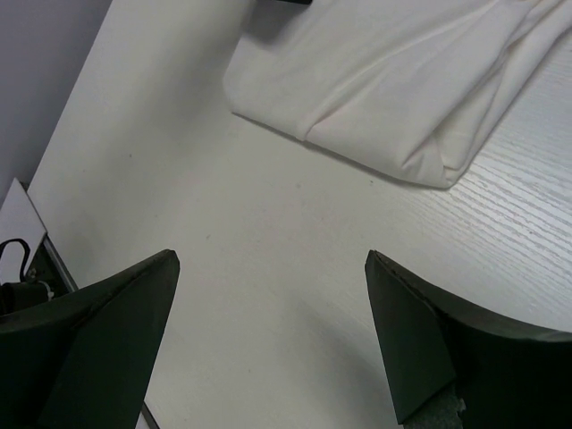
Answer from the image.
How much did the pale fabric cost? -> Can't tell from the photo
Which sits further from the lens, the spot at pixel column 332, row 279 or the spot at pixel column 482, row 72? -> The spot at pixel column 332, row 279
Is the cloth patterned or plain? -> Plain, with some folds and creases
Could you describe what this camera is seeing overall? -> The view looks down on a pale, mostly bare surface, with two dark gripper fingers reaching in from the bottom. A folded piece of white or light grey cloth lies near the top. At the left, beyond the edge of the surface, there are some dark items and what looks like a cable.
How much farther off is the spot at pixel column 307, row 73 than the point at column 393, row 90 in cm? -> 5.6 cm
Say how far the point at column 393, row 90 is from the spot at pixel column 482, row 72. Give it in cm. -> 5.8 cm
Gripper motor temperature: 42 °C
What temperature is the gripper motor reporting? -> The gripper motor is reporting 42 °C.
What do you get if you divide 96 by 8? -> Dividing 96 by 8 gives 12.
